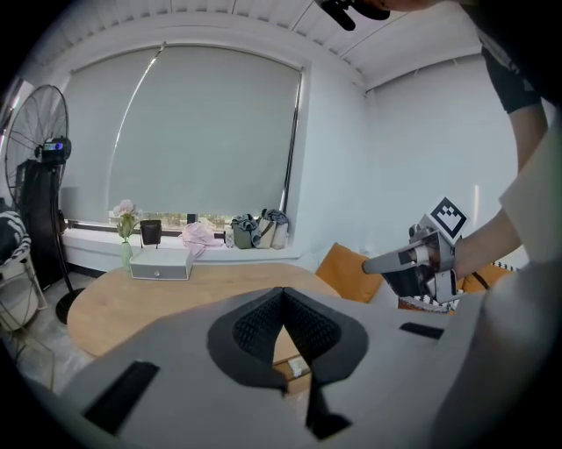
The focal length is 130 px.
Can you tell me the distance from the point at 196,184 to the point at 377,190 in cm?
198.5

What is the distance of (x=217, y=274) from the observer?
1.744 feet

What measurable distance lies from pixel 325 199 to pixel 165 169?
1502 mm

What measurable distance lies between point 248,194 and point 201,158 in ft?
1.746

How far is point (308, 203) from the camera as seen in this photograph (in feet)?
3.950

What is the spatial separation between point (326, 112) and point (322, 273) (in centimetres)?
156.8

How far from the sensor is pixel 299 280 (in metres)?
0.578

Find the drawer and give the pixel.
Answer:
[294,370]

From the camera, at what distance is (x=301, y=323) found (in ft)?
0.256

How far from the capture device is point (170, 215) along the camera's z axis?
1.017 meters

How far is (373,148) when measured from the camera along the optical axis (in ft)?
4.621

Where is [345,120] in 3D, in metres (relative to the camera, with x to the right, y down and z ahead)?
(0.764, -1.210, 1.221)

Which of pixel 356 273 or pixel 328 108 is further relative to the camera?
pixel 328 108

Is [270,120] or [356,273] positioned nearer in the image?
[356,273]

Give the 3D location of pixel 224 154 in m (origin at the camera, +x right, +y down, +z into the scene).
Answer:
(-0.498, -0.621, 1.059)

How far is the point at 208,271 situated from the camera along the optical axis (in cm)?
54.2

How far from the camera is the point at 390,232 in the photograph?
1269mm

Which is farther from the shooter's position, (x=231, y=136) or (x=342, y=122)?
(x=342, y=122)
